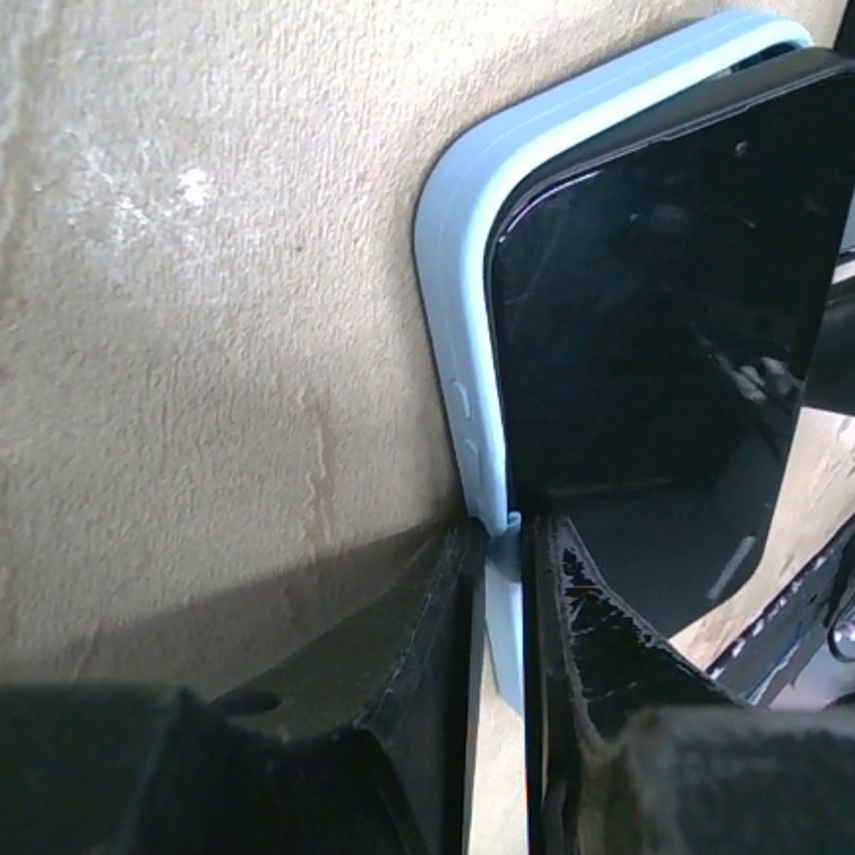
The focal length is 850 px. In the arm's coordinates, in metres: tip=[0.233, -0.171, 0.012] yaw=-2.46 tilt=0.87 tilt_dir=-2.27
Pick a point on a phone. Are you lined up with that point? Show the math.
Phone: pixel (669, 285)
Where the gripper would land, going straight down: (475, 510)
Gap right in the picture ≈ 0.023 m
Gap up in the picture ≈ 0.046 m
Picture right, in the arm's axes = (cos(yaw), sin(yaw)) = (cos(-2.46), sin(-2.46)) = (-0.777, -0.630)
Picture up, in the arm's axes = (-sin(yaw), cos(yaw)) = (0.630, -0.777)
Move = gap right × picture right + gap up × picture up = 0.023 × (-0.777, -0.630) + 0.046 × (0.630, -0.777) = (0.011, -0.050) m
Goal = tip + move = (0.233, -0.171) + (0.011, -0.050) = (0.244, -0.221) m
Length of the move = √(0.011² + (-0.050)²) = 0.051 m
Lined up (within 0.02 m)? 0.051 ≥ 0.02, so no
